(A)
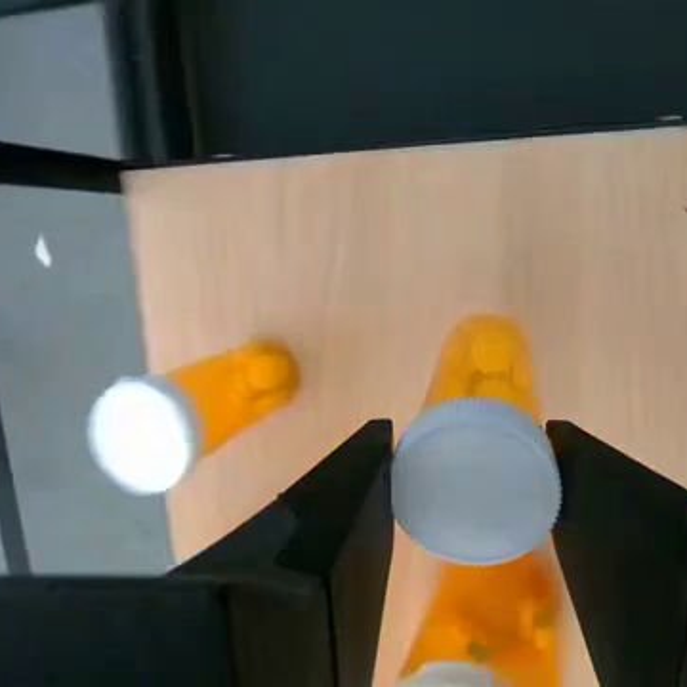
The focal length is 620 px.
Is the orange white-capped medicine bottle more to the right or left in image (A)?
Left
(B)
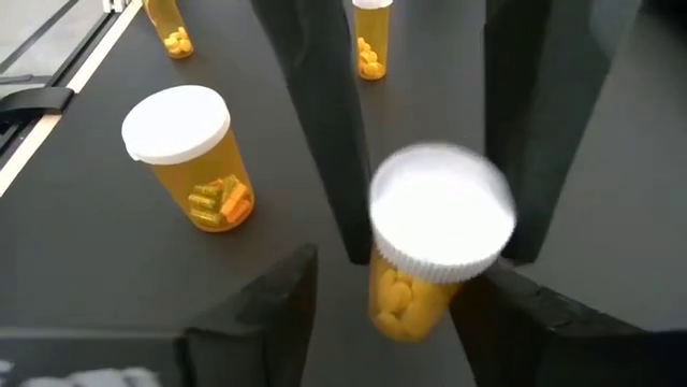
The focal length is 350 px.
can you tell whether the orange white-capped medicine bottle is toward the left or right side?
Left
